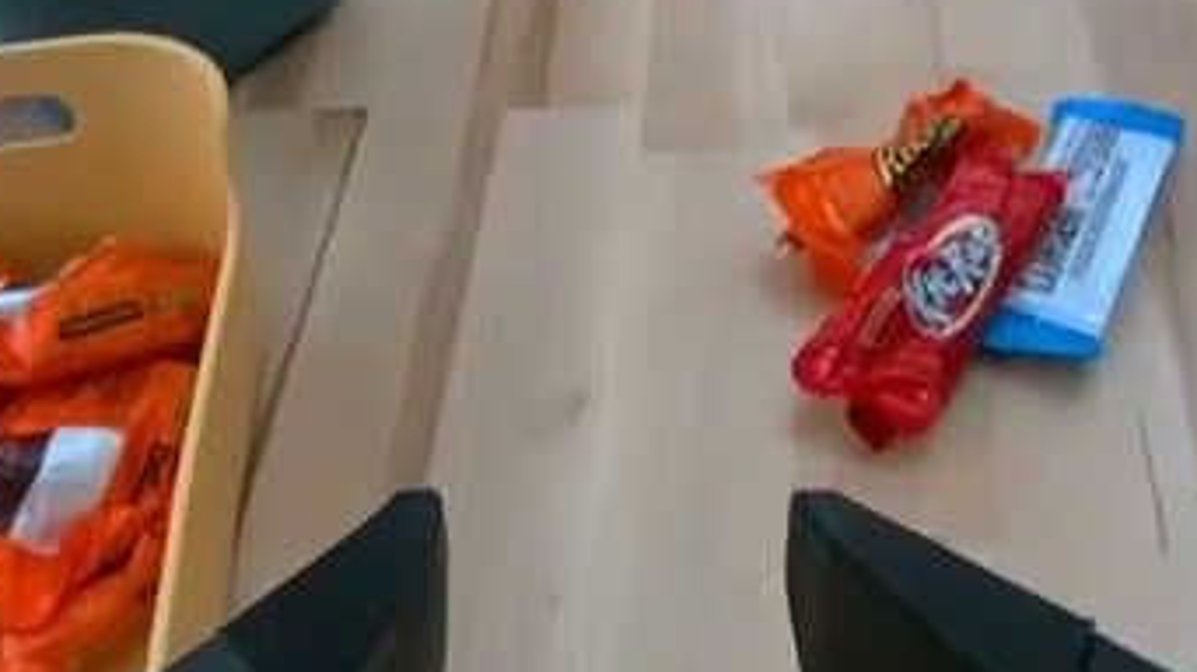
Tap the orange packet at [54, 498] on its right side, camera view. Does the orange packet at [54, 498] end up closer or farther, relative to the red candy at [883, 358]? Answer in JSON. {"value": "farther"}
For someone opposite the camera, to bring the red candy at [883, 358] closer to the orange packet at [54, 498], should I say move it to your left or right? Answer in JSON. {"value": "right"}
